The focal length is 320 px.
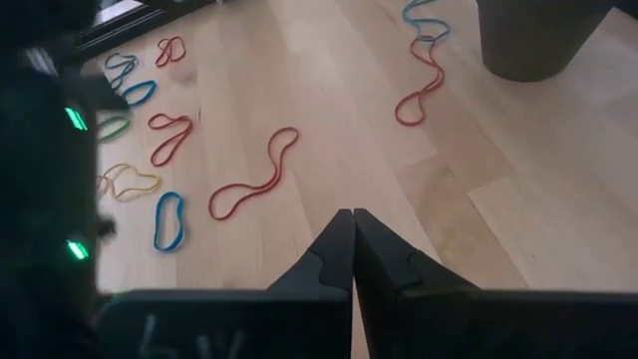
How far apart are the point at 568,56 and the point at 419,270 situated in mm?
341

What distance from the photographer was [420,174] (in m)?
0.303

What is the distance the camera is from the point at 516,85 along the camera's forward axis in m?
0.324

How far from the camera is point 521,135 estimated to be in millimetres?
295

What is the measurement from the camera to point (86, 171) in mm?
149

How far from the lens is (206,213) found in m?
0.346

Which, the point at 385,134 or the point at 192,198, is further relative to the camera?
the point at 192,198

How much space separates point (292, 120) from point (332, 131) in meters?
0.055

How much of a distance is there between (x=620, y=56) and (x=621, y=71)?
0.066 ft

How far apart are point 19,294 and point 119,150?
0.367 meters

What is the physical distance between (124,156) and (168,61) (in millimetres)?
190

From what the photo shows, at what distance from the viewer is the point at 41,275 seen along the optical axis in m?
0.130

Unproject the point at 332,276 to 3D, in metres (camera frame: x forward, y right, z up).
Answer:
(0.063, 0.003, -0.019)

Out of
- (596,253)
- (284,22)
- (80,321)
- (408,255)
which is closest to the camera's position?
(408,255)

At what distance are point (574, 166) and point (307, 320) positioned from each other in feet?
1.050

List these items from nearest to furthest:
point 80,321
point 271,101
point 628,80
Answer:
point 80,321, point 628,80, point 271,101

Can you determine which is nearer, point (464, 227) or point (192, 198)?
point (464, 227)

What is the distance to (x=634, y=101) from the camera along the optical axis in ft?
0.925

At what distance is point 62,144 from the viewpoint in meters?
0.136

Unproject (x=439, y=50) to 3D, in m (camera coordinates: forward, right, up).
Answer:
(0.380, 0.144, 0.150)

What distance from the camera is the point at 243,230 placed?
1.058ft

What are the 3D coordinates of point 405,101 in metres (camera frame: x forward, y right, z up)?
(0.353, 0.097, 0.083)

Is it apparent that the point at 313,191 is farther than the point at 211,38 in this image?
No
